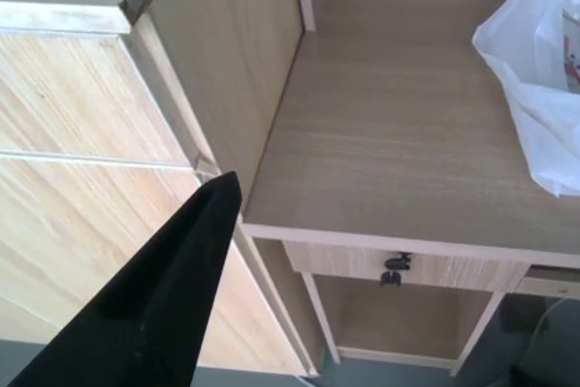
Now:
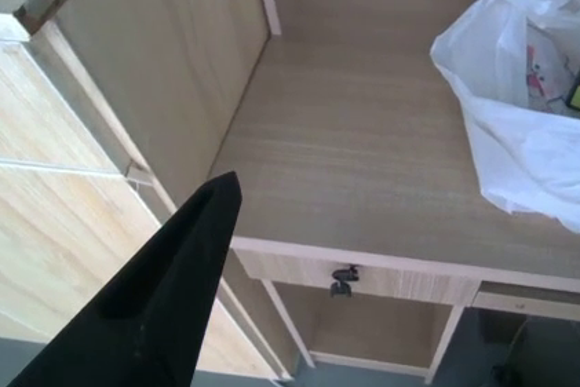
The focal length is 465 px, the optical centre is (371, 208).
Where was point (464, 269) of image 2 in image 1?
[515, 253]
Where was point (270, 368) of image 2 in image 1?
[300, 364]
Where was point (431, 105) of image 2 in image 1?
[470, 96]
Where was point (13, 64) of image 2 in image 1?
[106, 56]
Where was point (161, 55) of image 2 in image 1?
[224, 49]
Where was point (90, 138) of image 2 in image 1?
[167, 130]
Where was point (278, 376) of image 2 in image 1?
[306, 372]
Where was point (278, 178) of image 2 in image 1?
[327, 170]
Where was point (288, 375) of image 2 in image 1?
[315, 371]
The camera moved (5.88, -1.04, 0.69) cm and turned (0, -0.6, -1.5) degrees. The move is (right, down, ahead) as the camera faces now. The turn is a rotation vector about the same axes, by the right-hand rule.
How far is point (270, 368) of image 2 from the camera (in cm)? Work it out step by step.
Match in image 1: (300, 364)
Lens distortion: small
Corrected for the turn = (300, 364) rotated by (0, 0.6, 1.5) degrees = (301, 362)
Shift in x = 301 − 270 = 31 px
Pixels from centre = 301 − 371 = -70 px
Depth = (focal length × move right − pixels from centre × move ahead) ÷ shift = (465 × 5.88 − (-70) × 0.69) ÷ 31 = (2734.2 − (-48.3)) ÷ 31 = 2782.5 ÷ 31 = 89.8 cm
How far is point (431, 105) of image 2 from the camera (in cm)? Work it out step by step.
Match in image 1: (470, 96)
Lens distortion: small
Corrected for the turn = (470, 96) rotated by (0, 0.6, 1.5) degrees = (478, 98)
Shift in x = 478 − 431 = 47 px
Pixels from centre = 478 − 371 = 107 px
Depth = (focal length × move right − pixels from centre × move ahead) ÷ shift = (465 × 5.88 − 107 × 0.69) ÷ 47 = (2734.2 − 73.83) ÷ 47 = 2660.37 ÷ 47 = 56.6 cm
